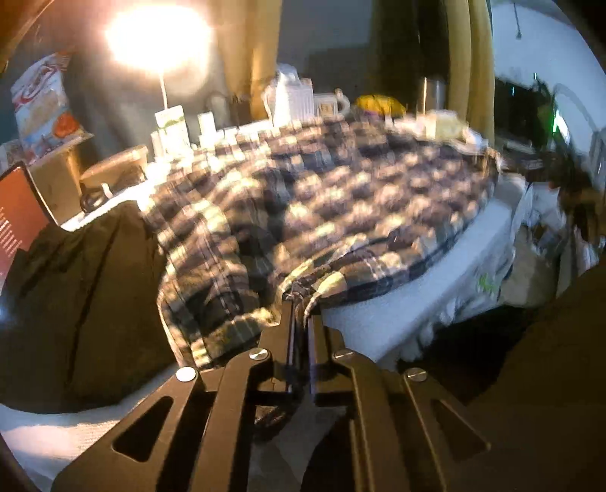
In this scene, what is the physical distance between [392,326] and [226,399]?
0.397 feet

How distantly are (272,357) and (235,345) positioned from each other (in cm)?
5.9

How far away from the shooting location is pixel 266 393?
0.07 meters

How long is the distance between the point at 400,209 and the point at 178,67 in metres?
0.52

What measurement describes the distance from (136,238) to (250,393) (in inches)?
8.43

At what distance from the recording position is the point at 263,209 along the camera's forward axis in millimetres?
219

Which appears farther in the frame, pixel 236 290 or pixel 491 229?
pixel 491 229

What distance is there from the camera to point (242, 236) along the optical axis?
193 millimetres

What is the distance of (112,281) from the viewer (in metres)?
0.15

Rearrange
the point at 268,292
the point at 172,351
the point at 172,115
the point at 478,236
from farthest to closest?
the point at 172,115, the point at 478,236, the point at 268,292, the point at 172,351

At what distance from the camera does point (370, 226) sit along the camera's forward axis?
0.20 metres

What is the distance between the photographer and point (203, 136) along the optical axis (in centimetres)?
48.6

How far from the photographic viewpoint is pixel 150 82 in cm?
32.3

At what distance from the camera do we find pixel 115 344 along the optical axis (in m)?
0.12

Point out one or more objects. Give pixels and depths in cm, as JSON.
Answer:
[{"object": "plaid pants", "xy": [303, 201], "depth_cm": 24.3}]

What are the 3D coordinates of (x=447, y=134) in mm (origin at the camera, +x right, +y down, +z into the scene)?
(342, -270, 417)

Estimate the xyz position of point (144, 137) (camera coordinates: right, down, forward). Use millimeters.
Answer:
(-367, -264, 407)
